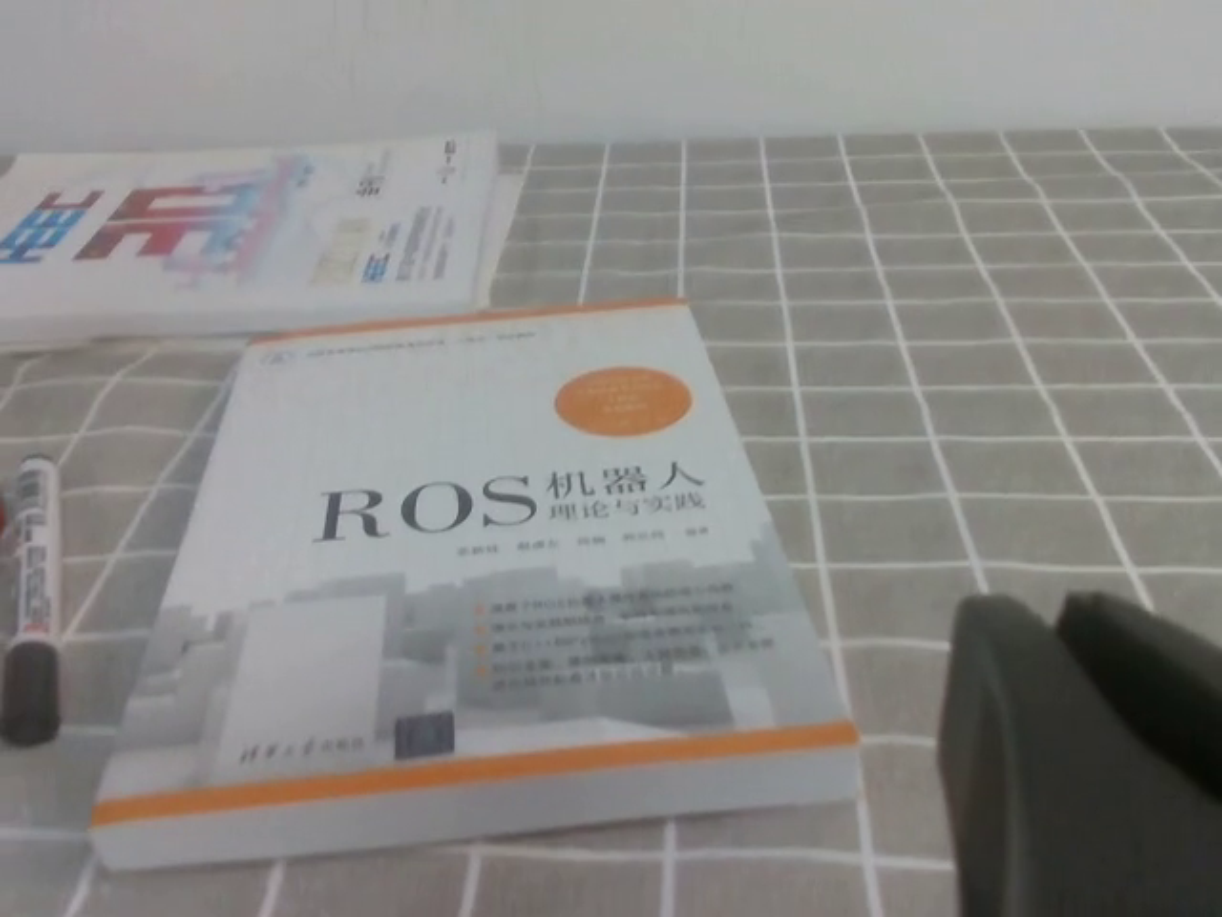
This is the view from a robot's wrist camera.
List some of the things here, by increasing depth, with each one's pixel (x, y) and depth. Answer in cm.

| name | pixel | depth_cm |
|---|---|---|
| white ROS book | [487, 572] | 34.6 |
| white ROS book | [235, 239] | 58.8 |

